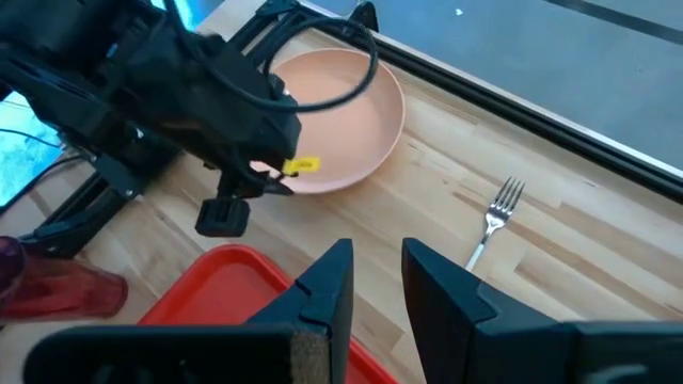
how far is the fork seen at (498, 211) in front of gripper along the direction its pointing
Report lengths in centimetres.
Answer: The fork seen at (498, 211): 31.5 centimetres.
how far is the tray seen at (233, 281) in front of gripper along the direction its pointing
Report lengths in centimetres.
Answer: The tray seen at (233, 281): 30.2 centimetres.
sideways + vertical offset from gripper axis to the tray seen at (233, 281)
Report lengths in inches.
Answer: It's 6.5 inches left and 8.6 inches down in the gripper's frame.
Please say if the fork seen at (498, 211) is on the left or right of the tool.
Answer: For the fork seen at (498, 211), it's right.
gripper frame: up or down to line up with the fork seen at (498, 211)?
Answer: It's down in the gripper's frame.
